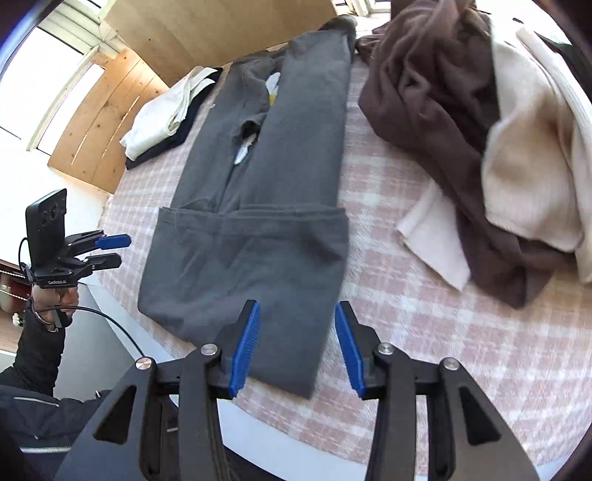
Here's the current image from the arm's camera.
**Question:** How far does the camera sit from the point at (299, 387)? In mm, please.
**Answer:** It's roughly 144 millimeters from the lens.

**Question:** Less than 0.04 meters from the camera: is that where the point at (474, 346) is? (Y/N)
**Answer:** N

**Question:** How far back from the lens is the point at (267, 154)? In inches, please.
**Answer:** 8.0 inches from the camera.

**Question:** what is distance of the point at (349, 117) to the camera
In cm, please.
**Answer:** About 19.9 centimeters.

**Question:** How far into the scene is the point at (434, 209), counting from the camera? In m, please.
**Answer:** It's about 0.145 meters away.

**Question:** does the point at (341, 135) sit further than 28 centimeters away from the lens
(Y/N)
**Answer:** N

